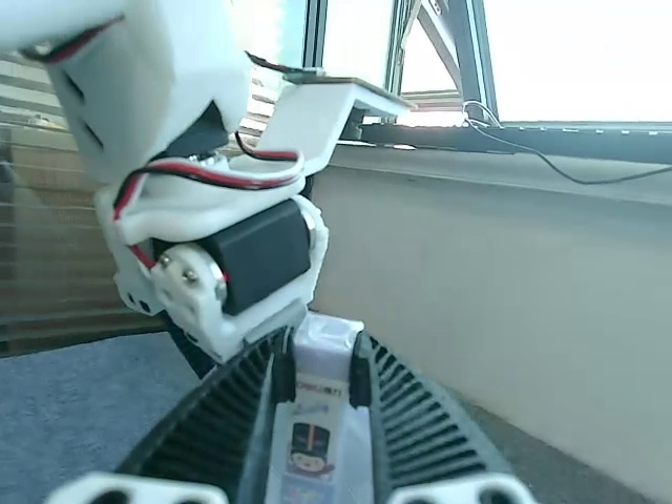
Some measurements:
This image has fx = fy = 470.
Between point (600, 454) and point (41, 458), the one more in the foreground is point (41, 458).
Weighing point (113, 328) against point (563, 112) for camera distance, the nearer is point (113, 328).
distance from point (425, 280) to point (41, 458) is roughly 41.7cm
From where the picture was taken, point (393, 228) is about 61.8cm away.
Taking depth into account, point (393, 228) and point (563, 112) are 42.0cm apart.
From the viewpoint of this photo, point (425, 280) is 58.5cm away.
